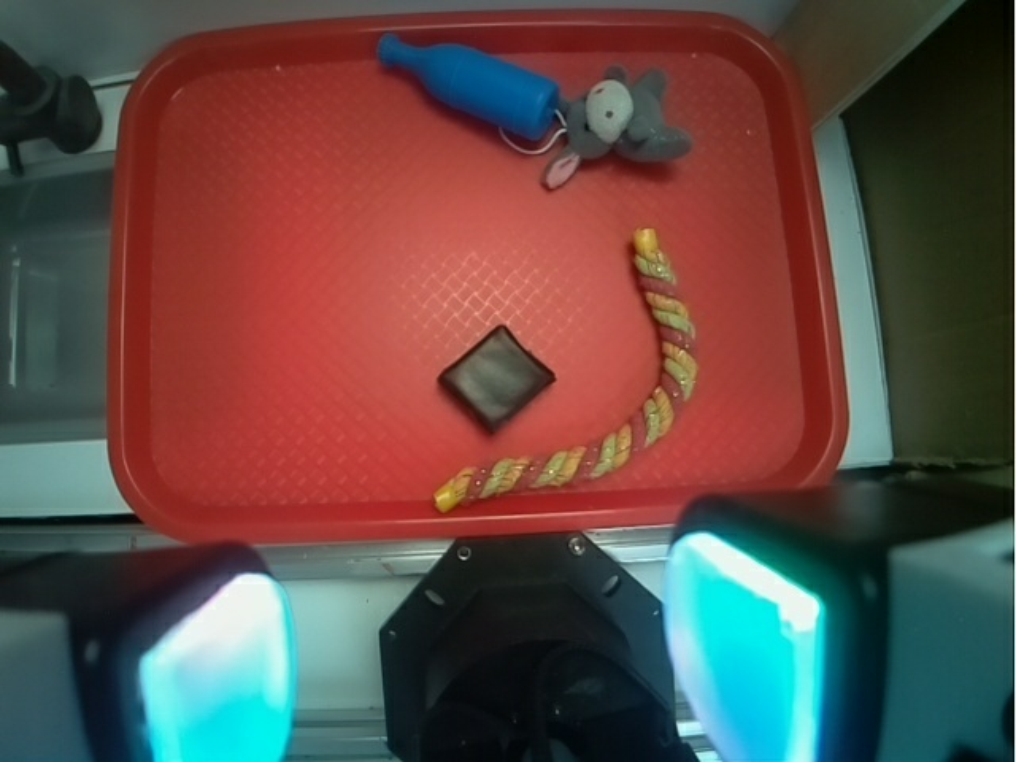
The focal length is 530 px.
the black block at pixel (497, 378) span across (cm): 4.1
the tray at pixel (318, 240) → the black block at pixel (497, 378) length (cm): 12.8
